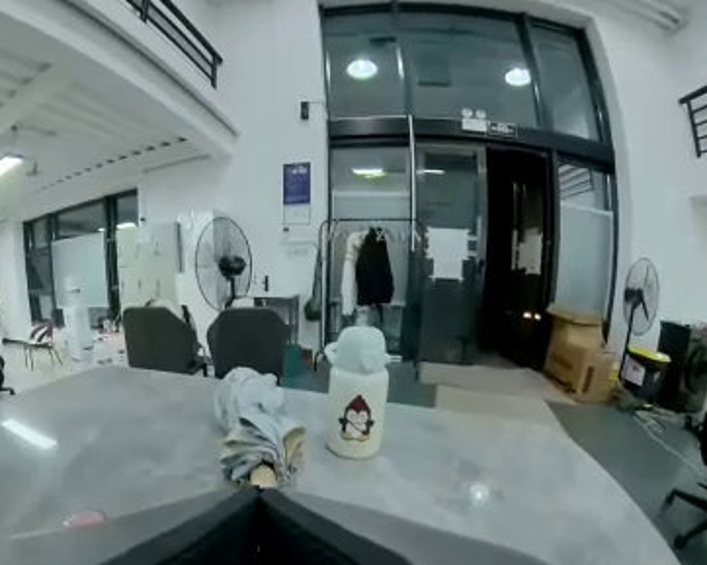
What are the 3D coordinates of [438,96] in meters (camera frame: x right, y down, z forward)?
(1.040, -2.090, 3.290)

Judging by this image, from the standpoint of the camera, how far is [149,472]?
0.878 feet

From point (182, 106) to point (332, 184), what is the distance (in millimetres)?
1723

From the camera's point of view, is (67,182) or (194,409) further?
(67,182)

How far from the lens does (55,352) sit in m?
2.718

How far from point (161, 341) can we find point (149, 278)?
193.7 centimetres

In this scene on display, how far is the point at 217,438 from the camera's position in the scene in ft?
1.243

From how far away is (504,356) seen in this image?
3631 mm

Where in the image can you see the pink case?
(86,521)

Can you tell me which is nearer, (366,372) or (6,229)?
(366,372)

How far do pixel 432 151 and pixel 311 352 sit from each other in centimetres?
257.8

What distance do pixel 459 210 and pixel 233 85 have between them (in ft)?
9.517

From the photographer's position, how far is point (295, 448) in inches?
12.47

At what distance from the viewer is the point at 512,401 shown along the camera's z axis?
2.484m

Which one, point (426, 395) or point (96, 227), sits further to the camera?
point (96, 227)

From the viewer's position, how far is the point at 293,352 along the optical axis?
2.948 meters

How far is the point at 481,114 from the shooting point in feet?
10.701

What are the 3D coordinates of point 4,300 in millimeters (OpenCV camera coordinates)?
(-5987, -51, 2886)
